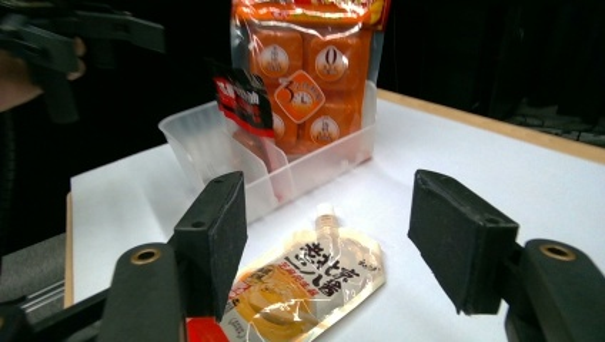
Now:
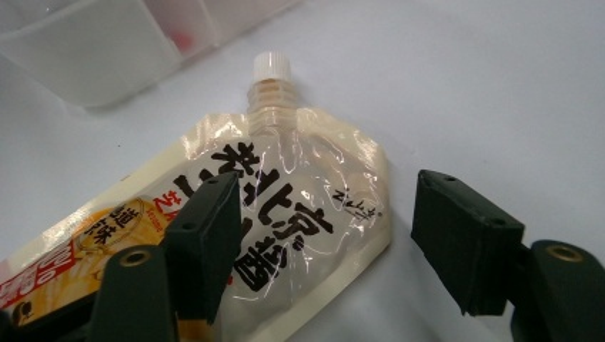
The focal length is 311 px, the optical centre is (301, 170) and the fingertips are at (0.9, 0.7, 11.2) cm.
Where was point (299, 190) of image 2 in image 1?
[342, 262]
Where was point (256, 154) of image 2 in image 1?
[321, 247]
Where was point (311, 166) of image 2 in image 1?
[347, 252]
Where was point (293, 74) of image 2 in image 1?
[335, 213]
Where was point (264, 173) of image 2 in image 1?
[326, 255]
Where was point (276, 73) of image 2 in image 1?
[329, 211]
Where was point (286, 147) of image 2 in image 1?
[335, 244]
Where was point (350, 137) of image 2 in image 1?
[364, 239]
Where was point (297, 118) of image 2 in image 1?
[339, 232]
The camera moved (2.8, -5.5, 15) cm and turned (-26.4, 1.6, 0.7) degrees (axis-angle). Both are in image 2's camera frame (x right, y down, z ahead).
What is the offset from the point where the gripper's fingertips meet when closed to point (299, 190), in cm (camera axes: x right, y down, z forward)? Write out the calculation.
In image 1: (342, 262)
Lens distortion: small
Without the rotation = (342, 262) rotated by (26.4, -1.6, -0.7) degrees = (332, 115)
Shift in y = 115 - 190 = -75 px
Pixels from centre = 115 - 170 = -55 px
Depth = (focal length × move down - pixels from centre × move ahead) / shift = (311 × (-5.5) - (-55) × 15) / (-75) = (-1710.5 - (-825)) / (-75) = -885.5 / (-75) = 11.8 cm
Right of the camera = (x - centre x) × depth / focal length = (299 - 301) × 11.8 / 311 = -0.1 cm
Down from the camera = (y - centre y) × depth / focal length = (190 - 170) × 11.8 / 311 = 0.8 cm
From the fingertips = (right, down, depth) - fingertips = (-0.1, 0.8, 11.8) - (0.9, 0.7, 11.2) = (-1.0, 0.1, 0.6) cm
Between the fingers? maybe
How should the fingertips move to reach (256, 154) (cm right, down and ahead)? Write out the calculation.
In image 1: (321, 247)
Lens distortion: small
Without the rotation = (321, 247) rotated by (26.4, -1.6, -0.7) degrees = (312, 101)
Shift in x = 312 - 256 = 56 px
Pixels from centre = 312 - 301 = 11 px
Depth = (focal length × move right - pixels from centre × move ahead) / shift = (311 × 2.8 - 11 × 15) / 56 = (870.8 - 165) / 56 = 705.8 / 56 = 12.6 cm
Right of the camera = (x - centre x) × depth / focal length = (256 - 301) × 12.6 / 311 = -1.8 cm
Down from the camera = (y - centre y) × depth / focal length = (154 - 170) × 12.6 / 311 = -0.6 cm
From the fingertips = (right, down, depth) - fingertips = (-1.8, -0.6, 12.6) - (0.9, 0.7, 11.2) = (-2.7, -1.3, 1.4) cm
Between the fingers? no
